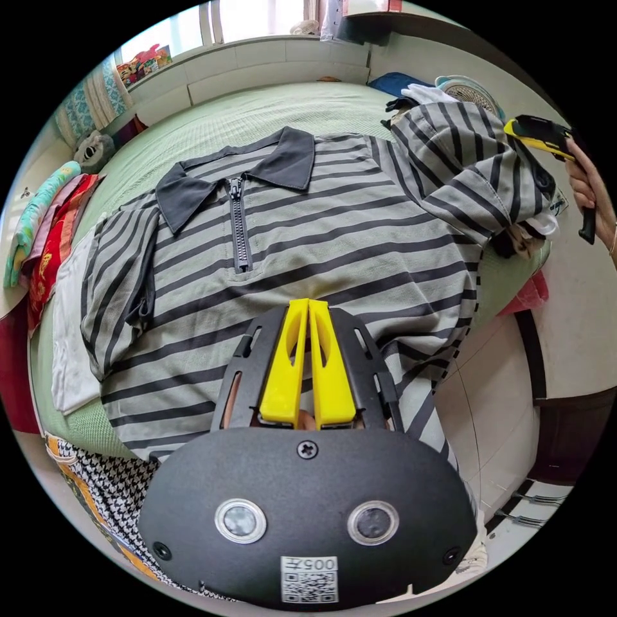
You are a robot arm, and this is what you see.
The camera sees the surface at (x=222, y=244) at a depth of 192 mm.
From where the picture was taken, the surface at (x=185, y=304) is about 175 mm away.
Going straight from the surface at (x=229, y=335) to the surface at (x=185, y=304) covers 68 mm.
